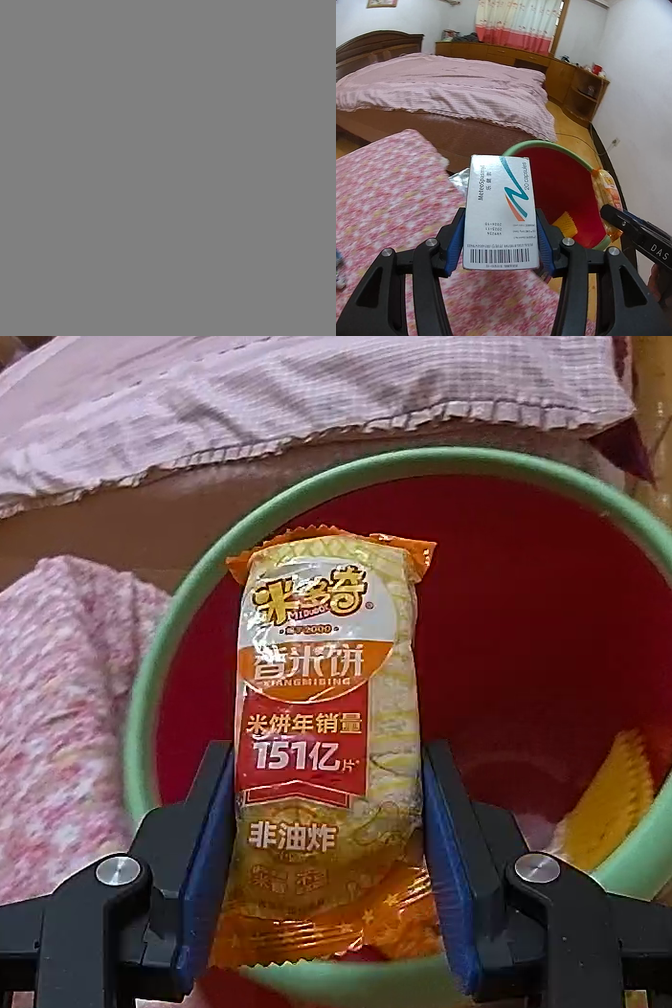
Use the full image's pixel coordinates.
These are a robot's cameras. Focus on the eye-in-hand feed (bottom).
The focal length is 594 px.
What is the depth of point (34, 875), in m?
0.22
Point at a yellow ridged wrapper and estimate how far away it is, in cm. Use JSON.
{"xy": [620, 793], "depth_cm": 27.1}
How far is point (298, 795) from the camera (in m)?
0.10
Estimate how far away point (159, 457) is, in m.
0.82
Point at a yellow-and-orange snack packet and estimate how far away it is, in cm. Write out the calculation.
Pixel: (329, 718)
Edge pixels: (234, 728), (420, 729)
Size in pixels = √((420 - 234)² + (729 - 728)²) = 186 px
True size ≈ 3.6 cm
Distance = focal length × true size / size in pixels = 594 × 3.6 / 186 = 11.5 cm
